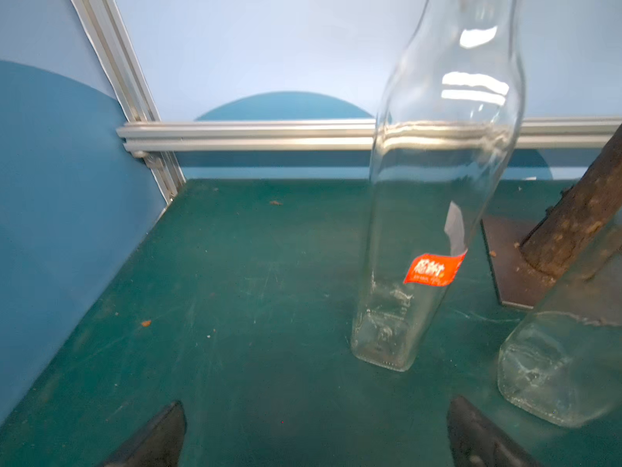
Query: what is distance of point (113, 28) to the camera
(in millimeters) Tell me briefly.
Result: About 353 mm.
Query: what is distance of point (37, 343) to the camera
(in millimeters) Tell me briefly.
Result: About 269 mm.
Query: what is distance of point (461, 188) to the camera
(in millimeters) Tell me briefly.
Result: About 109 mm.
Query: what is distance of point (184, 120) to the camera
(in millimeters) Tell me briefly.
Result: About 424 mm.
